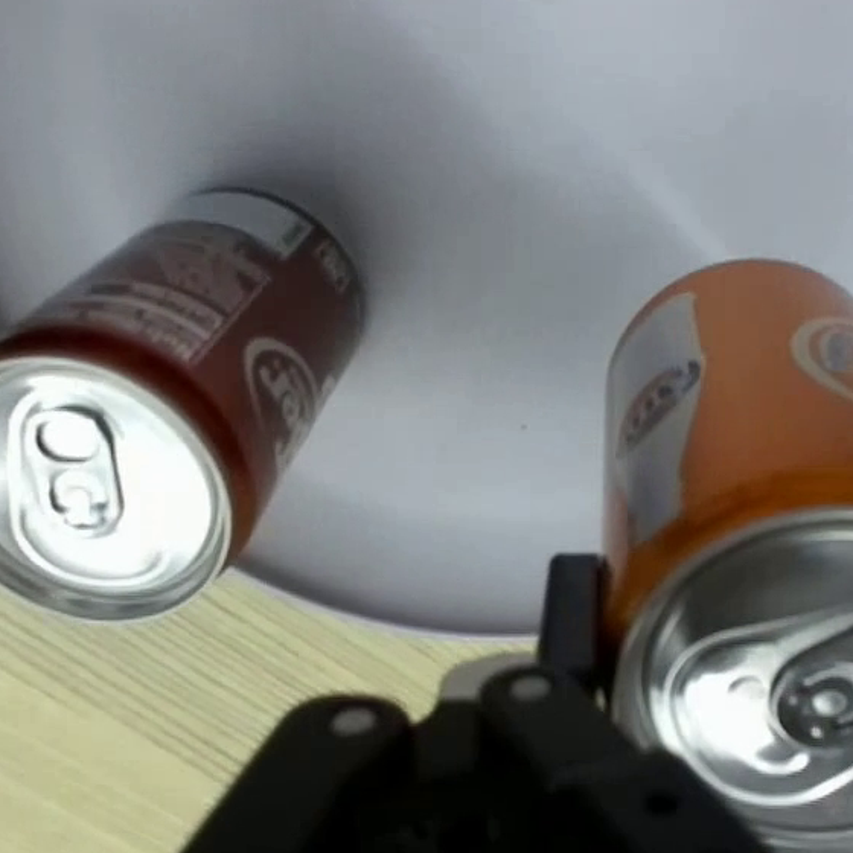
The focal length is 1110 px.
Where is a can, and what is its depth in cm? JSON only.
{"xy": [128, 415], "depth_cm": 18.9}
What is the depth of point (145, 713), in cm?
35.9
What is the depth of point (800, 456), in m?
0.141
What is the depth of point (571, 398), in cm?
29.9
